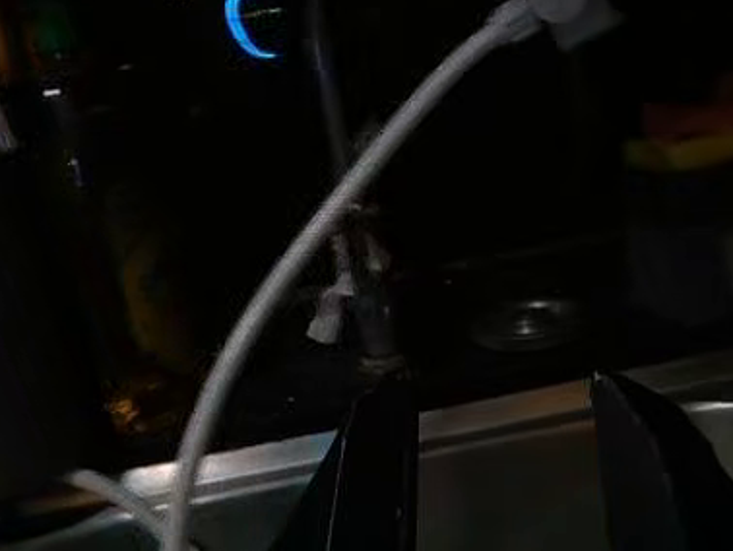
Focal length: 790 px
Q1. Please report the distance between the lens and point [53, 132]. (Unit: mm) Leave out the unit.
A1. 463

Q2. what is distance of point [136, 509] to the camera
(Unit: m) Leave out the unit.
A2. 0.457

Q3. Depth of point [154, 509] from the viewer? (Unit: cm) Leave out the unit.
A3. 46.4

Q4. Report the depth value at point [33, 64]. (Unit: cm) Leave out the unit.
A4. 46.4

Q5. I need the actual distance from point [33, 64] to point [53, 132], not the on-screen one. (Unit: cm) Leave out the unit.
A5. 4.0

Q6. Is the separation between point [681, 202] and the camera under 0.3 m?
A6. nope

